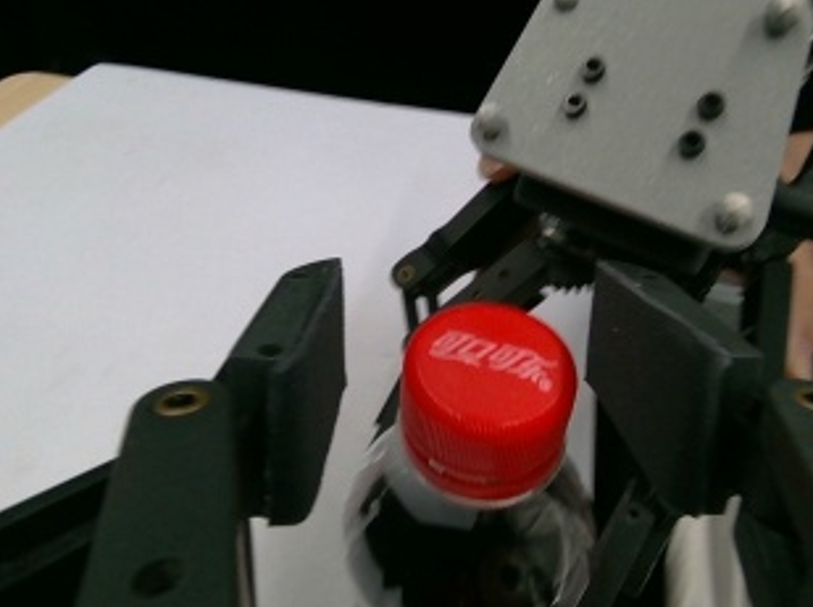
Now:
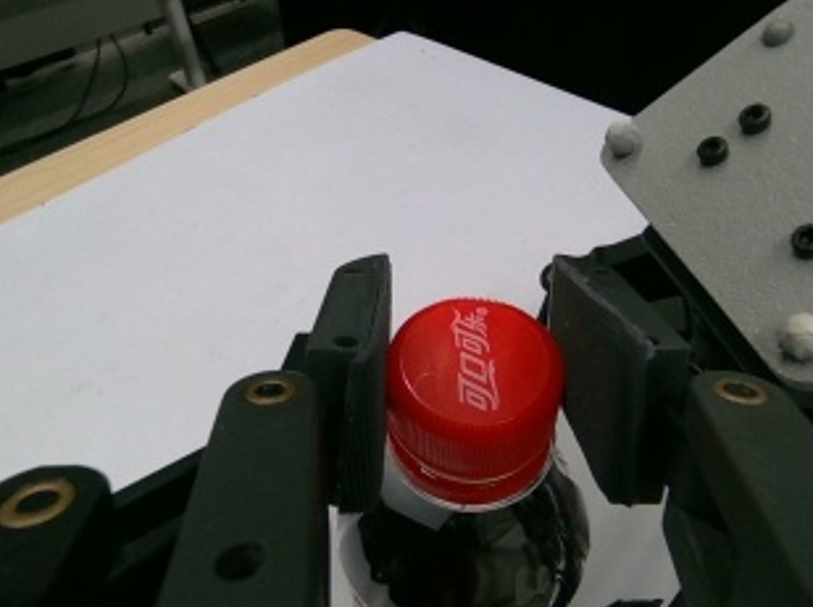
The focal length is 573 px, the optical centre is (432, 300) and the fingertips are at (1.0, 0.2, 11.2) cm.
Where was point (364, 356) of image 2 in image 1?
[286, 365]
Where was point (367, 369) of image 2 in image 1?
[288, 378]
